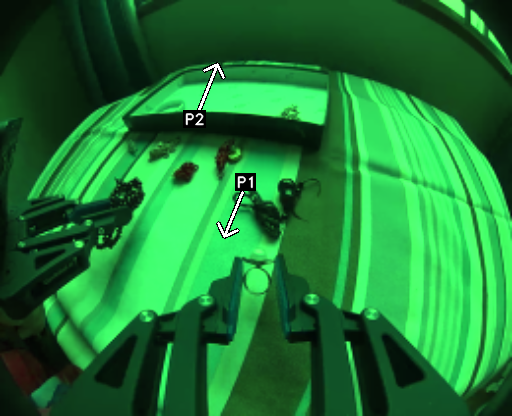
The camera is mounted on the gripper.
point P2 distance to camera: 19 in
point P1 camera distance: 7 in
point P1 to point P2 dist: 24 in
